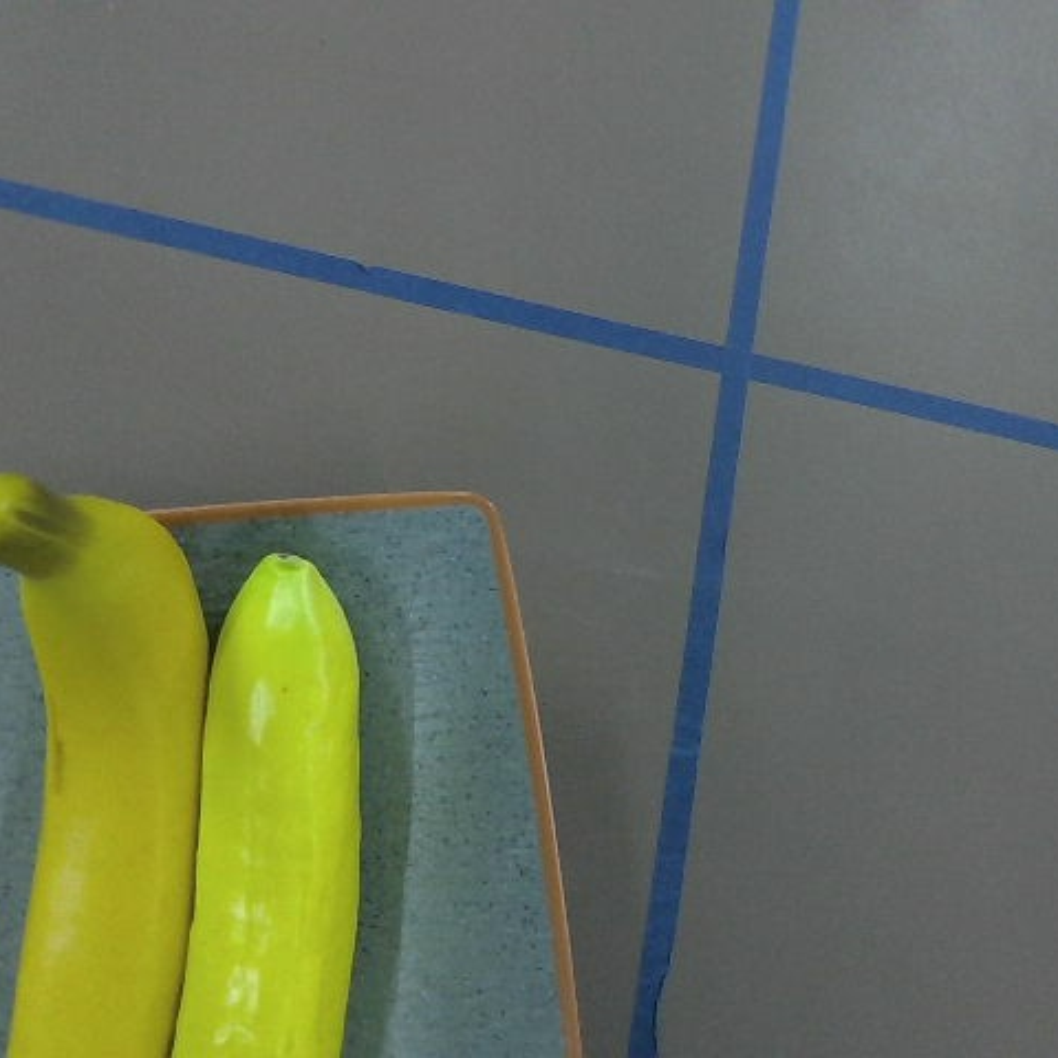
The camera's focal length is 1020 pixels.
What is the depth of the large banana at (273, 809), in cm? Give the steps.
Physical size ≈ 3.7 cm
Edge pixels: (202, 803), (358, 818)
Size in the image = √((358 - 202)² + (818 - 803)²) = 157 px
Depth = focal length × physical size / size in the image = 1020 × 3.7 / 157 = 24.0 cm
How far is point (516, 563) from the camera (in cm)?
33.9
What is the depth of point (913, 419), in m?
0.374
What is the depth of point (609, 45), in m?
0.379
